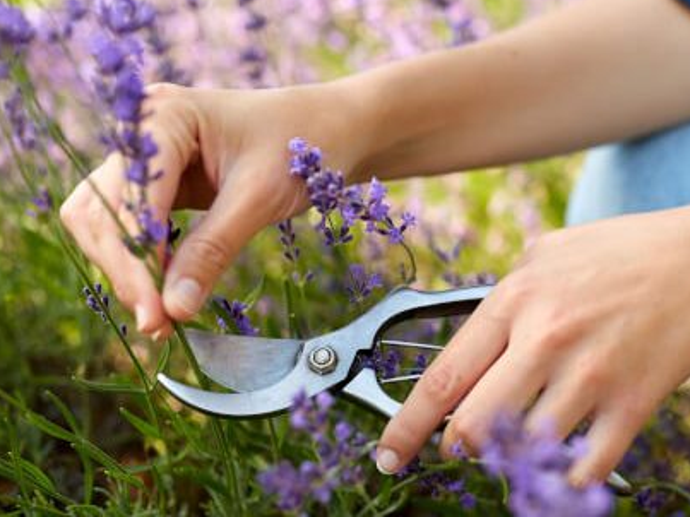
> What depth does the camera see the pruning shears at (319, 362) at?
A. 719 mm
B. 1136 mm
A. 719 mm
